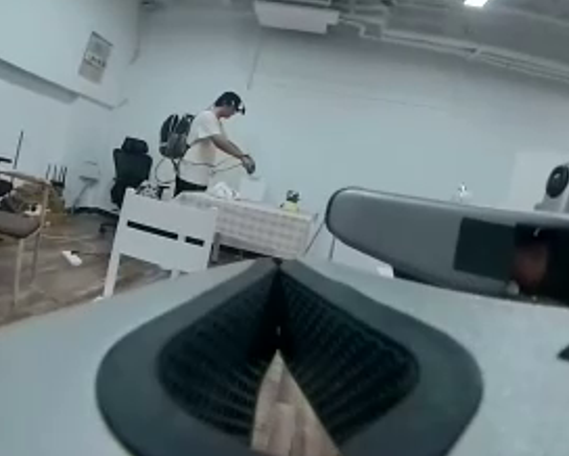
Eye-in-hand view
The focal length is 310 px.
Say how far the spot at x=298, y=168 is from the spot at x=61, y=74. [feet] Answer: ~9.6 feet.
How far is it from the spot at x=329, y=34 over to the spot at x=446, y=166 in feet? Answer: ~7.3 feet.
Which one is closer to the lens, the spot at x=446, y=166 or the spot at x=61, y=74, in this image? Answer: The spot at x=61, y=74.
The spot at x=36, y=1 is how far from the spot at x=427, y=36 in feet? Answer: ~13.5 feet.
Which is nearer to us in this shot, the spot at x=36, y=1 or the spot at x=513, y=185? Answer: The spot at x=36, y=1.
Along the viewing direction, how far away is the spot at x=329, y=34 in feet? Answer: ~11.2 feet.
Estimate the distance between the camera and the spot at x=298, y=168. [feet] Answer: ~12.2 feet.
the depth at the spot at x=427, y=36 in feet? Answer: ~9.2 feet.
